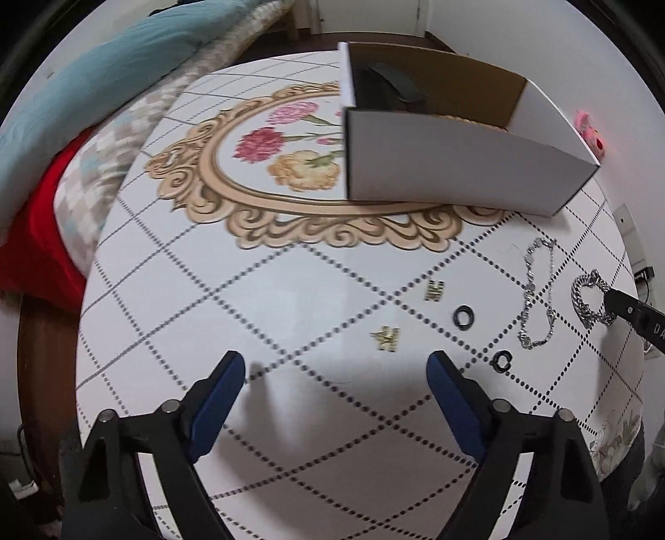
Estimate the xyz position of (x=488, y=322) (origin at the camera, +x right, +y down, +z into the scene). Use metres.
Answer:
(0.091, 0.023, 0.130)

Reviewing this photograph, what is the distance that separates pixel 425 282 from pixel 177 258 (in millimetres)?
163

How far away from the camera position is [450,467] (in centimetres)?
10.3

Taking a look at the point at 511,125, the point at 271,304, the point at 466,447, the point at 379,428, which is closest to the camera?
the point at 466,447

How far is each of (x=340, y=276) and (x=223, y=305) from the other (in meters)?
0.071

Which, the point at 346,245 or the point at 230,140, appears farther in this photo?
the point at 230,140

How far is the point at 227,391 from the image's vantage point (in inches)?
3.53

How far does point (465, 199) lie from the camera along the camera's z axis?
5.87 inches

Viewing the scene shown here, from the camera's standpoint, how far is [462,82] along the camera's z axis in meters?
0.152

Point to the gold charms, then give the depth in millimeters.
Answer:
[388,336], 131 millimeters

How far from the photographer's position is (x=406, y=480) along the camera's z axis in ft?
0.338

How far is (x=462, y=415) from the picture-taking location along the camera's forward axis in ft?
0.234

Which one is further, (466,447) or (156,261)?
(156,261)

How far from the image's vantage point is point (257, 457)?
0.364ft

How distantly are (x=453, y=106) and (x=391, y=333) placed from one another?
0.214m

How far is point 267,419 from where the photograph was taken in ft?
0.390

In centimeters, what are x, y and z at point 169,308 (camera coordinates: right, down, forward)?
(-10.8, 1.7, 14.2)

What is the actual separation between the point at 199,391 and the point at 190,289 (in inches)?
3.52
